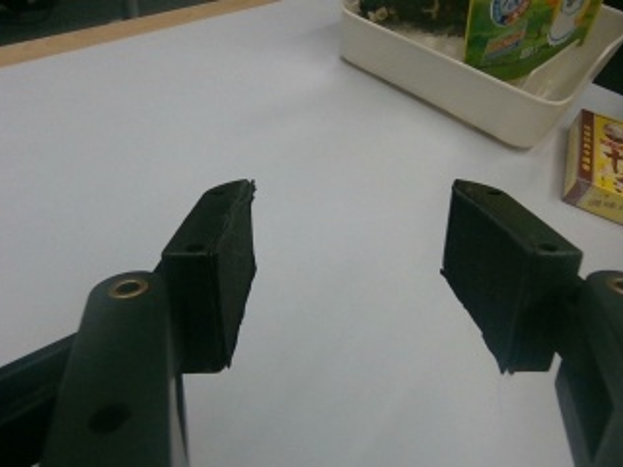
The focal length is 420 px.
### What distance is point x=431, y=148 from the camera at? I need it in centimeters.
34

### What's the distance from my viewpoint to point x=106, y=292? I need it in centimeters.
8

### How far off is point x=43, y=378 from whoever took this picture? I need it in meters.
0.07

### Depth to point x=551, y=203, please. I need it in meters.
0.32

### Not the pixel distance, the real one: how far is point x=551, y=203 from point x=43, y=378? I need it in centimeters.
34

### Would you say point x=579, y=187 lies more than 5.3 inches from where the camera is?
Yes.

